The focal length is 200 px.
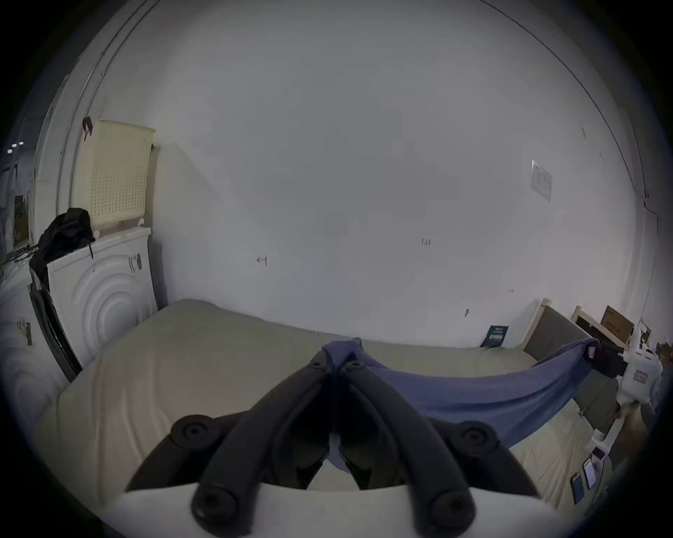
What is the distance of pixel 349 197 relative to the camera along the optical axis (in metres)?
0.70

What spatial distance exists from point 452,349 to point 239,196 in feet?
3.92

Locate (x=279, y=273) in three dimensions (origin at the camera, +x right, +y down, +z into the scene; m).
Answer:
(-0.237, 0.014, 0.796)

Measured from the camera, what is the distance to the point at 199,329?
64.2cm

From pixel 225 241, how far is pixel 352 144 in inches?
25.54

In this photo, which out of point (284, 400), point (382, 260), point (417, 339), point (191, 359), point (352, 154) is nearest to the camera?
point (284, 400)

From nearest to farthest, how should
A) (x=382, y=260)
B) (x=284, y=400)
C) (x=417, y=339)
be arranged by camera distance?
1. (x=284, y=400)
2. (x=382, y=260)
3. (x=417, y=339)

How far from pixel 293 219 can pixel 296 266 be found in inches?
7.38

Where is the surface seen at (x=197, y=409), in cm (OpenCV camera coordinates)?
(-35.8, 36.0, 34.1)

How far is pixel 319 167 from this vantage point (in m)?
0.67

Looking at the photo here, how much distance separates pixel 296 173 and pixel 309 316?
0.59m

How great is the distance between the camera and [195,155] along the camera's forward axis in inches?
25.42

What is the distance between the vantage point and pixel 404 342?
87.9 centimetres

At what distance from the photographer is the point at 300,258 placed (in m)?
0.77

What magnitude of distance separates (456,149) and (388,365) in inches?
35.58

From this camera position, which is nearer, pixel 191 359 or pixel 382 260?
pixel 191 359

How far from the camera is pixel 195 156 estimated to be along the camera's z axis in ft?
2.12

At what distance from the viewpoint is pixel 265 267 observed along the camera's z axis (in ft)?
2.59

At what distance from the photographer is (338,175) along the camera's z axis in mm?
675

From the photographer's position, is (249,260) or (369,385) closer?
(369,385)

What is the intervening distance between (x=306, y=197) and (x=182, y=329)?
70.8cm

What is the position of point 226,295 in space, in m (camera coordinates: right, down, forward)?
(-0.518, 0.120, 0.836)

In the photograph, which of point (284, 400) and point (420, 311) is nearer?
point (284, 400)
